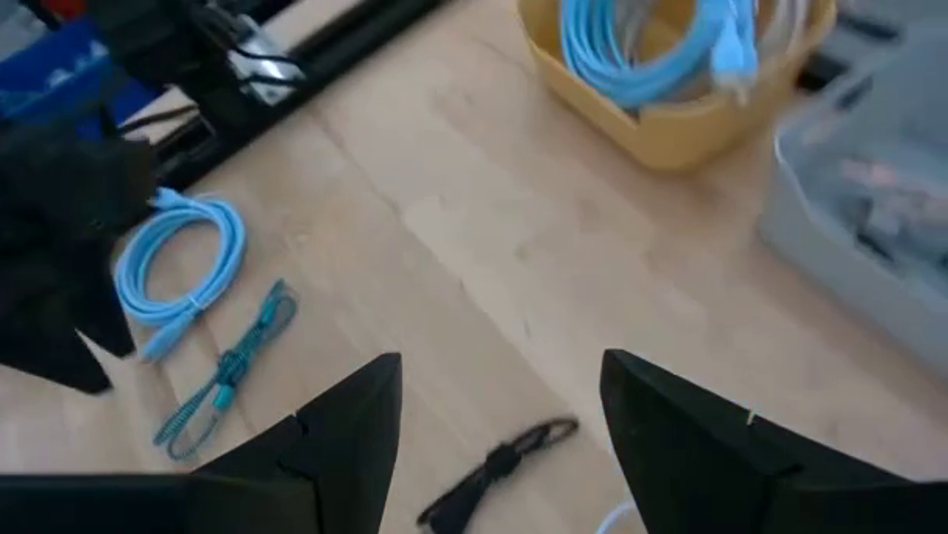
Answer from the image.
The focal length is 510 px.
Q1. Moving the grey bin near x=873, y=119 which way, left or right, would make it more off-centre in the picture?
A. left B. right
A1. B.

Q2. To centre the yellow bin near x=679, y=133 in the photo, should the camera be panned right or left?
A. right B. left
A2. A.

